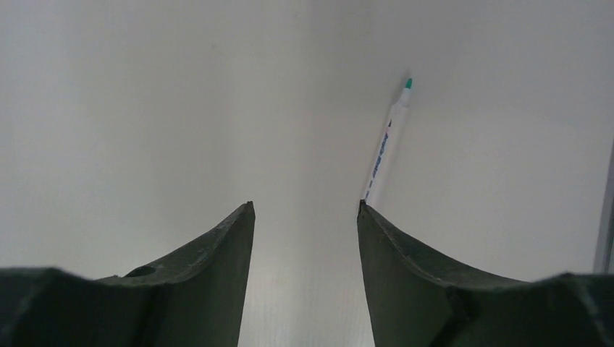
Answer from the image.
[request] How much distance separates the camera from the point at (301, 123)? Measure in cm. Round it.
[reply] 23 cm.
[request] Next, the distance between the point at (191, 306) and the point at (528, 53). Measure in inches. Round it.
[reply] 10 in.
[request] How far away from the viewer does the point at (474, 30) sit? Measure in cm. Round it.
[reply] 21 cm.
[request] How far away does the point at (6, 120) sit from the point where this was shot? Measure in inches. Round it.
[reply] 10 in.
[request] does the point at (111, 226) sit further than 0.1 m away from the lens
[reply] Yes.
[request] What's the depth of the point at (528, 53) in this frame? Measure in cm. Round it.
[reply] 21 cm.
